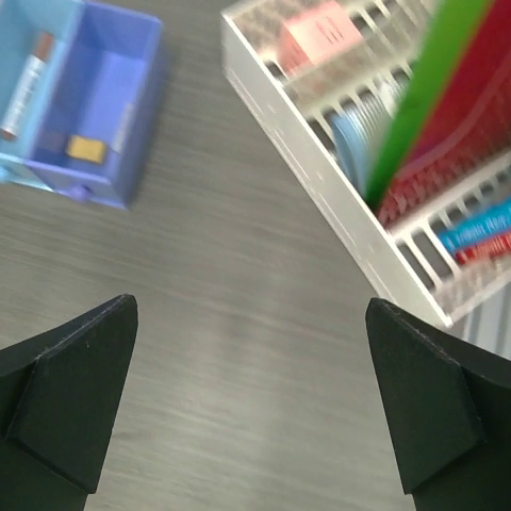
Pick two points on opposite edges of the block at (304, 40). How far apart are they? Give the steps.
Physical span ≈ 7.7 cm
Opposite edges: (278, 54), (350, 18)
Apparent span = √((350 - 278)² + (54 - 18)²) = 80 px
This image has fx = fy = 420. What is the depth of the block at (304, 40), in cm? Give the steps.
Depth = focal length · physical span / apparent span = 420 · 7.7 / 80 = 40.4 cm
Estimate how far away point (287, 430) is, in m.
0.388
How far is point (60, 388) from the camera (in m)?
0.092
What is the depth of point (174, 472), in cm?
37.6
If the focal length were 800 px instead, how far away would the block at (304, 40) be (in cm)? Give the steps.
Depth = focal length · physical span / apparent span = 800 · 7.7 / 80 = 77.0 cm
